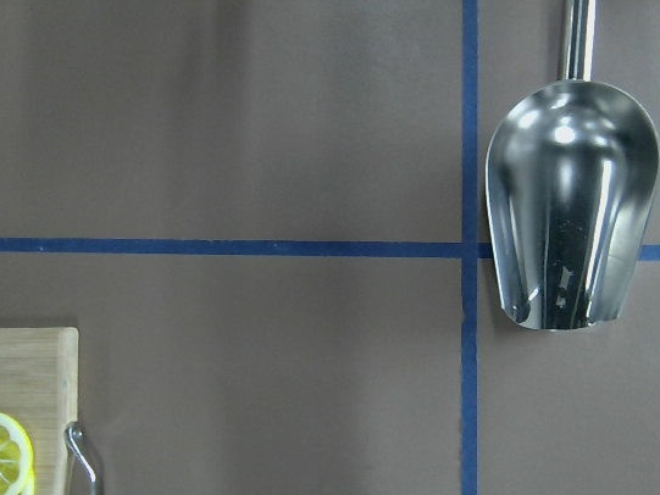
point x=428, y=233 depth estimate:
37 cm.
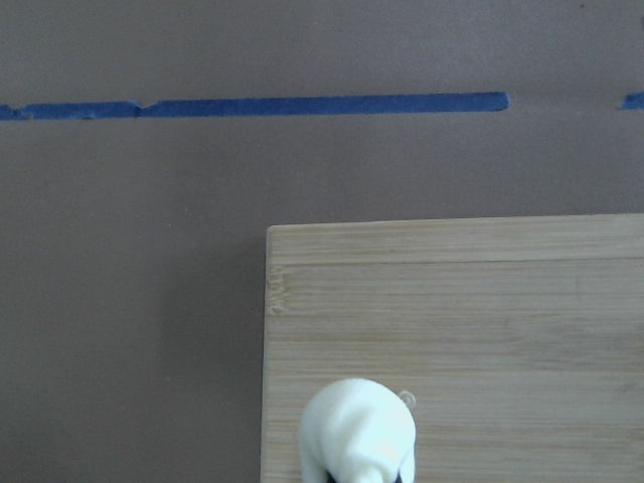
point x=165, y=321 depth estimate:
24 cm.
